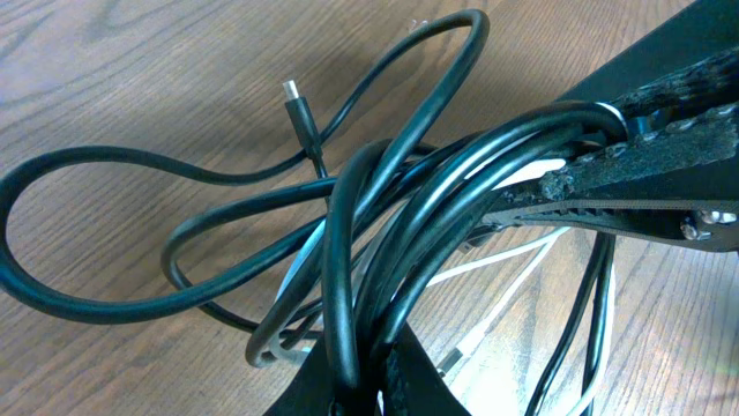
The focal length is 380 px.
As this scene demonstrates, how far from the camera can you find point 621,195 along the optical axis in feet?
0.30

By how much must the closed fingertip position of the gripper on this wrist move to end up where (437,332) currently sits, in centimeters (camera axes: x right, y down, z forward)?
(4.9, 5.8, 18.2)

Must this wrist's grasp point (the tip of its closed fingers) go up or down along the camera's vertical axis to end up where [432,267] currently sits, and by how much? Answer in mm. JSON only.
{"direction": "up", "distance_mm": 20}

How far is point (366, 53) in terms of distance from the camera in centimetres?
36.2

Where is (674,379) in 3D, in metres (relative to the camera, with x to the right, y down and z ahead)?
(0.236, 0.133, 0.290)

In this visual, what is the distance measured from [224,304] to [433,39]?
0.32 m

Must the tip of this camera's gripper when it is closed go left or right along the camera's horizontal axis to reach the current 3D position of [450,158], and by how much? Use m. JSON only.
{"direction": "right", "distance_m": 0.019}

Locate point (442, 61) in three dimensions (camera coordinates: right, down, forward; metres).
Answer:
(0.070, -0.146, 0.373)

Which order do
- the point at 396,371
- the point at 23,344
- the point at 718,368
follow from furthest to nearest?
the point at 718,368, the point at 23,344, the point at 396,371

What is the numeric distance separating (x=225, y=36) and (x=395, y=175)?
12.95 inches

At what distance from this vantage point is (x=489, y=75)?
0.38 metres

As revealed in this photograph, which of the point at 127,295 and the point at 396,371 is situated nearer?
the point at 396,371

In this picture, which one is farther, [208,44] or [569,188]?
[208,44]

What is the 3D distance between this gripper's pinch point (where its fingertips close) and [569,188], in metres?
0.07

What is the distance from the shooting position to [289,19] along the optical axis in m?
0.36

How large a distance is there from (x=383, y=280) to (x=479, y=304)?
0.753 feet

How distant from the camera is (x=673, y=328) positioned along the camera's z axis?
0.30 meters

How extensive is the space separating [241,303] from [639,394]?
0.30 meters

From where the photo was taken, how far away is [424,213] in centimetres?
8.3

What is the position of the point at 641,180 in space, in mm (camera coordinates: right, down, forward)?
(63, -7, 87)

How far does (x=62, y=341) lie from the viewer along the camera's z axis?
0.789 ft

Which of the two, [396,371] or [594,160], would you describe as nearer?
[396,371]

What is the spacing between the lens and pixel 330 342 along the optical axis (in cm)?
7.1

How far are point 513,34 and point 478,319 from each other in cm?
30.6

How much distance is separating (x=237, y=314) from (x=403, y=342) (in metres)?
0.21

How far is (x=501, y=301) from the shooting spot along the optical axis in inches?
11.52

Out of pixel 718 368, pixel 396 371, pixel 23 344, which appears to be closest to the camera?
pixel 396 371
